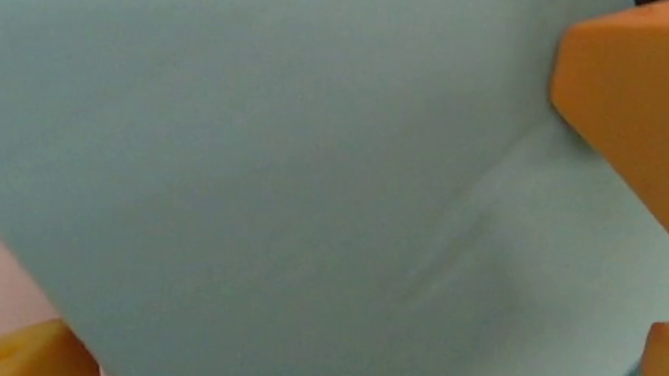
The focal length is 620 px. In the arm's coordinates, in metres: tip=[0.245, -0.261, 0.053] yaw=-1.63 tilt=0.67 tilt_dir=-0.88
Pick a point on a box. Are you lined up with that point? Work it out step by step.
Box: pixel (265, 62)
Spot straight below the gripper: (376, 349)
Offset right in the image ≈ -0.019 m
Offset up in the image ≈ 0.043 m
Image right, in the arm's axes = (cos(yaw), sin(yaw)) = (cos(-1.63), sin(-1.63)) = (-0.059, -0.998)
Image up, in the arm's axes = (-sin(yaw), cos(yaw)) = (0.998, -0.059)
Move = offset right × image right + offset up × image up = -0.019 × (-0.059, -0.998) + 0.043 × (0.998, -0.059) = (0.044, 0.016) m
Target = tip + move = (0.245, -0.261) + (0.044, 0.016) = (0.289, -0.245) m
Distance to move = √(0.044² + 0.016²) = 0.047 m
Lined up (within 0.02 m)? 0.047 ≥ 0.02, so no
